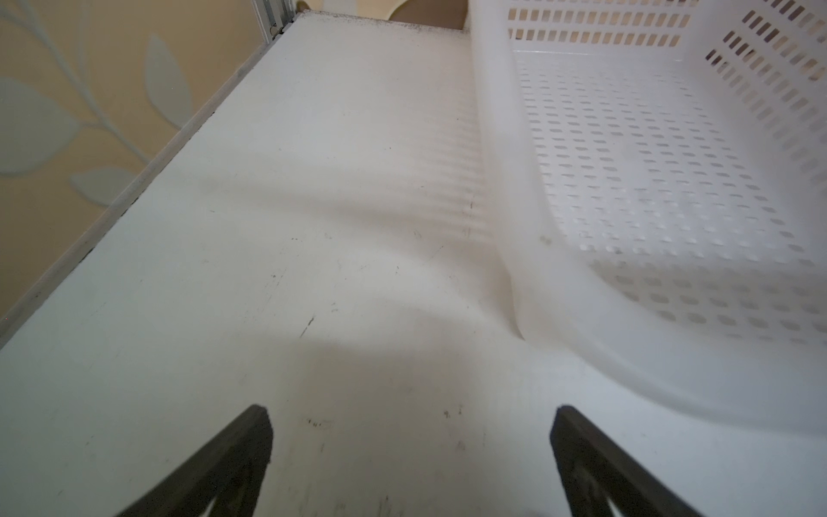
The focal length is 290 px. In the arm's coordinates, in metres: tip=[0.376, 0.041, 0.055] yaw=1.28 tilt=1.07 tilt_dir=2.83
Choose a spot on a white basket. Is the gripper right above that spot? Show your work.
White basket: pixel (653, 108)
Going straight down, the gripper lands at: (406, 437)
Gap right in the image ≈ 0.210 m
Gap up in the image ≈ 0.225 m
Image right, in the arm's axes = (cos(yaw), sin(yaw)) = (cos(1.28), sin(1.28)) = (0.287, 0.958)
Image up, in the arm's axes = (-sin(yaw), cos(yaw)) = (-0.958, 0.287)
Move = gap right × image right + gap up × image up = 0.210 × (0.287, 0.958) + 0.225 × (-0.958, 0.287) = (-0.155, 0.266) m
New position = tip + move = (0.376, 0.041) + (-0.155, 0.266) = (0.221, 0.307) m
Distance to move = √((-0.155)² + 0.266²) = 0.308 m
Lined up (within 0.02 m)? 0.308 ≥ 0.02, so no
